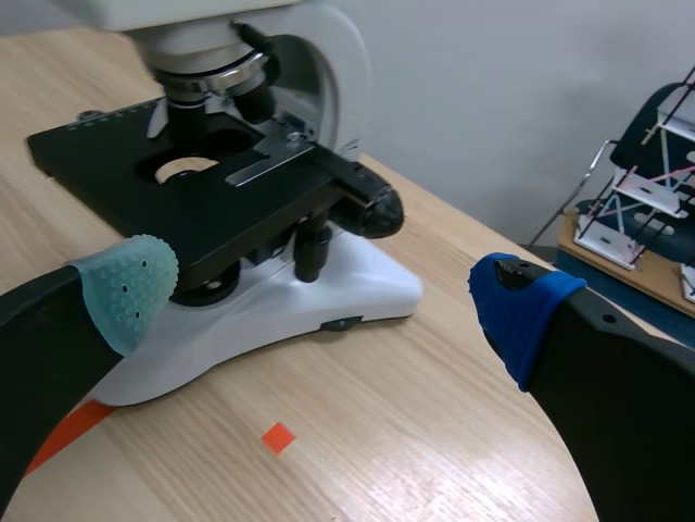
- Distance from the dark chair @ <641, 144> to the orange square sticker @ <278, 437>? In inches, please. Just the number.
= 47.3
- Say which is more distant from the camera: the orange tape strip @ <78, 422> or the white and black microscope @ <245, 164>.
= orange tape strip
